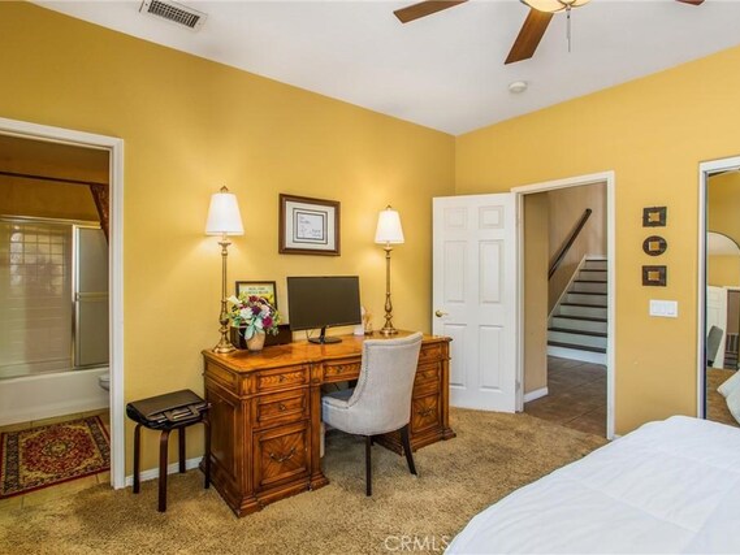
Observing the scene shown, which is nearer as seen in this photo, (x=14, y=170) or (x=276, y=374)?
(x=276, y=374)

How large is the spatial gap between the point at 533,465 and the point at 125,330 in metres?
2.80

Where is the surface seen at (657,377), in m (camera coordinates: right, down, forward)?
(2.10, 0.73, 3.06)

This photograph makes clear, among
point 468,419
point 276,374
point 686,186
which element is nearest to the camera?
point 276,374

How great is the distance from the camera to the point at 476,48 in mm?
2667

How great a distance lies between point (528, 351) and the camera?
169 inches

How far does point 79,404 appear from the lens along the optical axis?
3750 mm

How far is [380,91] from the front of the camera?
3.29m

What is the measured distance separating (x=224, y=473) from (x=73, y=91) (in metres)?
2.39

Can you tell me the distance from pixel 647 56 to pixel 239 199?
2.97 m

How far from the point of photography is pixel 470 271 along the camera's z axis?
3906 mm

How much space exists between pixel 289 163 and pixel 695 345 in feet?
10.4

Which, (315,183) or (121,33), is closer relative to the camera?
(121,33)

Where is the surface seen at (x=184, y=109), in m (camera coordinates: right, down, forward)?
(-1.25, -1.12, 2.64)

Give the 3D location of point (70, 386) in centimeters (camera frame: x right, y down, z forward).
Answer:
(-284, 104, 371)

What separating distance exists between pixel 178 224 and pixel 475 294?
264 cm

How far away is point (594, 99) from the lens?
336cm

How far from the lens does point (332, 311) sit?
2992mm

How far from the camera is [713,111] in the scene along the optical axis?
2.81 m

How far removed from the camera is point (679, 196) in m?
2.95

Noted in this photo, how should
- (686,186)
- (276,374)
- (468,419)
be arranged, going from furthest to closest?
(468,419) > (686,186) > (276,374)

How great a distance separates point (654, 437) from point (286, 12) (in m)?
2.70

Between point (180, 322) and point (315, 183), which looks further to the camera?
point (315, 183)
